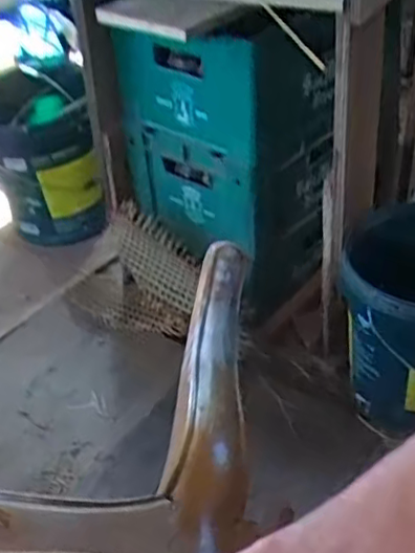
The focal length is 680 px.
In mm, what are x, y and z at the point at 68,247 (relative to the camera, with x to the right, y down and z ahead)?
(-334, -64, 1734)

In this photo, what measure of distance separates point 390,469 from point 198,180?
3.358 feet

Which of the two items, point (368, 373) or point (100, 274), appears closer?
point (368, 373)

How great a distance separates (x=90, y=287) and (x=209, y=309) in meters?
0.90

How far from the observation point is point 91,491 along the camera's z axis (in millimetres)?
1156

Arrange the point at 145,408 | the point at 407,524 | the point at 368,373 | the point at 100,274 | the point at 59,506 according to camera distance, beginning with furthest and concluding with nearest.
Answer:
the point at 100,274 > the point at 145,408 > the point at 368,373 > the point at 59,506 > the point at 407,524

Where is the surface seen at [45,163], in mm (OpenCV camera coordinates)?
(-352, -241, 1603)

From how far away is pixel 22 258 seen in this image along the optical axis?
1717mm

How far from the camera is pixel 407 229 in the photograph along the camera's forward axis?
1.15 m

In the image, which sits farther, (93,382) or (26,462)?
(93,382)

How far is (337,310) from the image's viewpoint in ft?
4.17

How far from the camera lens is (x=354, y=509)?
32.6cm

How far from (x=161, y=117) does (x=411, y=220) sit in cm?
47.4

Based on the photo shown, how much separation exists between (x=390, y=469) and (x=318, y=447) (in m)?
0.86

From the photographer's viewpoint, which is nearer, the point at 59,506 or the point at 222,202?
the point at 59,506

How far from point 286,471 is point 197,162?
1.892 feet

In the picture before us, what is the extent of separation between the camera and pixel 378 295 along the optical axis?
3.350 ft

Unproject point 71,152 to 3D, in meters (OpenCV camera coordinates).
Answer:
(-0.294, -0.266, 1.601)

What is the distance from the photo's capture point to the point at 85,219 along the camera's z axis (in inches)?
67.23

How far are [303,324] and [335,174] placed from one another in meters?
0.39

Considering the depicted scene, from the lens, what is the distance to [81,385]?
4.347ft

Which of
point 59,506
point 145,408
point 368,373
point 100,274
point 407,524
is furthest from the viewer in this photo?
point 100,274

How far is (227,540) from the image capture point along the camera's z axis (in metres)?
0.50
